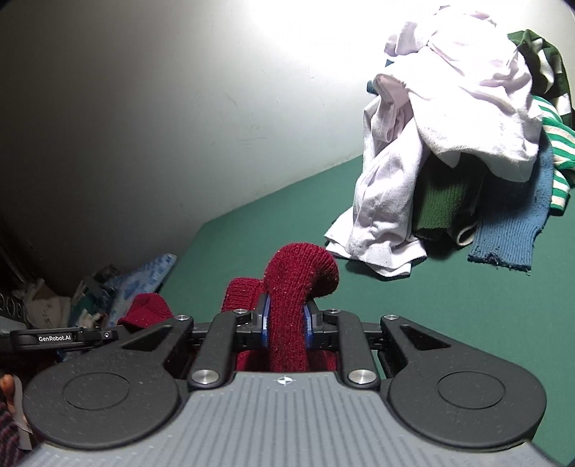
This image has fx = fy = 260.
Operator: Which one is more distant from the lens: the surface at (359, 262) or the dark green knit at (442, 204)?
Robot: The surface at (359, 262).
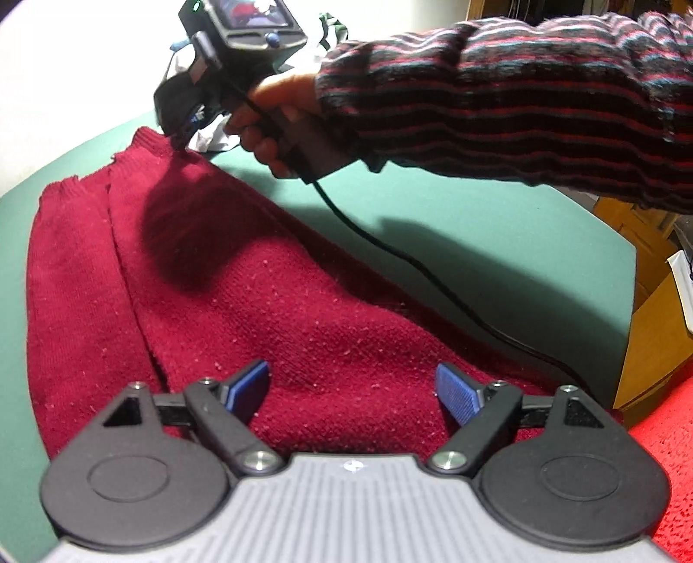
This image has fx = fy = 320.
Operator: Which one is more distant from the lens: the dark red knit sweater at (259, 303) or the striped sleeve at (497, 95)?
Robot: The dark red knit sweater.
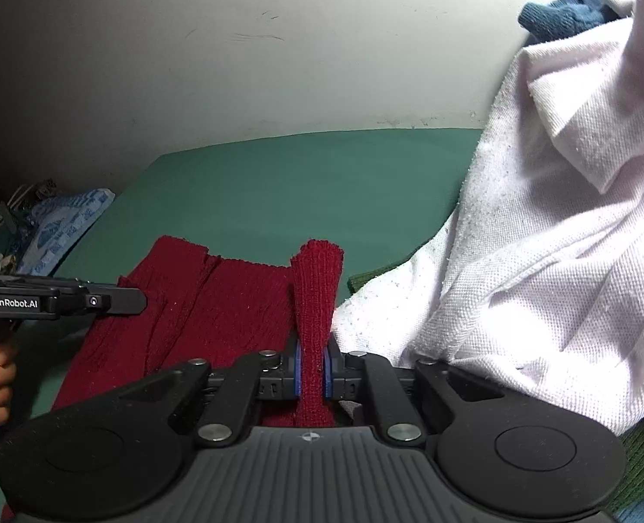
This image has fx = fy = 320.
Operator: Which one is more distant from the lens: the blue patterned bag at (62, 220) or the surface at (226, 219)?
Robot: The blue patterned bag at (62, 220).
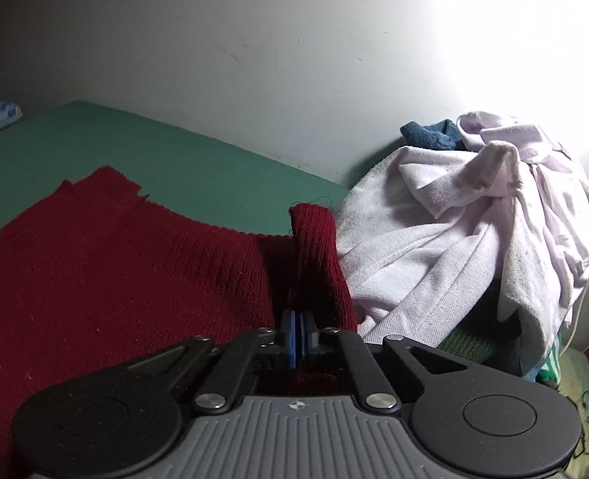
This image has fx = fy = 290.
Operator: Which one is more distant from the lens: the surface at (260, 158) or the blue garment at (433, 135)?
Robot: The surface at (260, 158).
